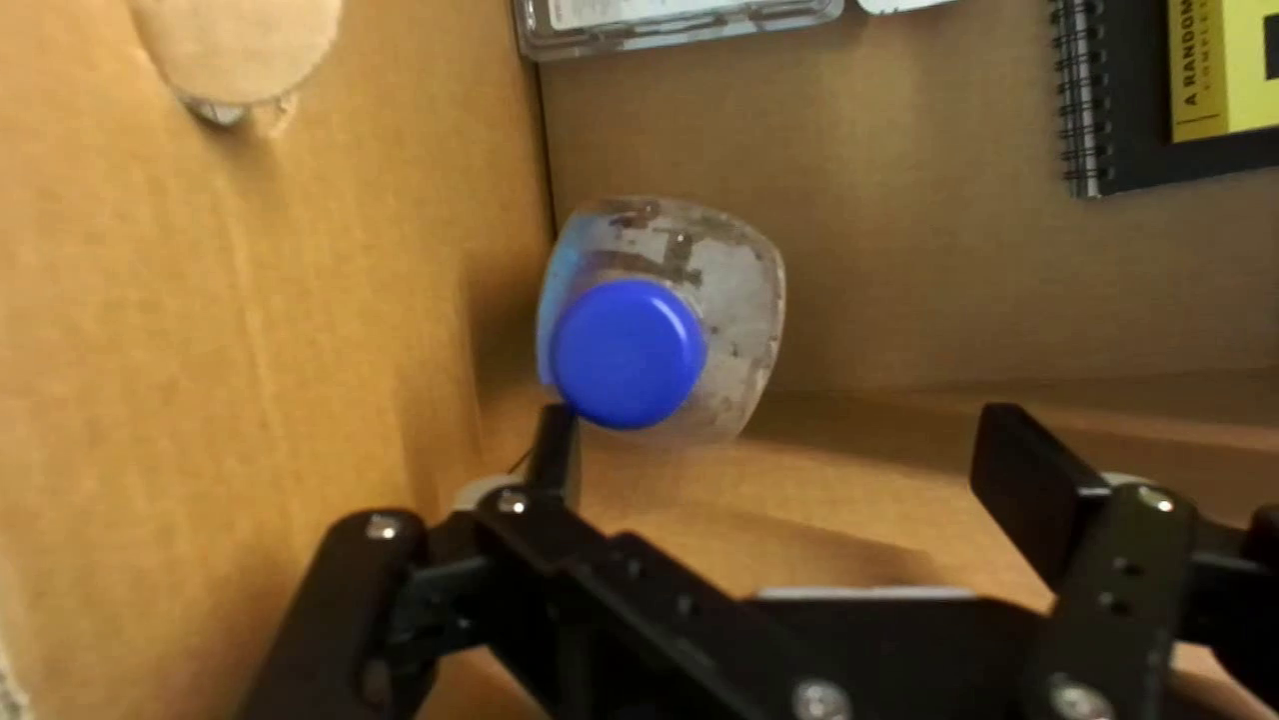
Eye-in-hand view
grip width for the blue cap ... 3.0 cm.
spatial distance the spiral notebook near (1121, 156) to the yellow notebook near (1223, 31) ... 4.8 cm.
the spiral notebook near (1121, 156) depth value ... 27.3 cm.
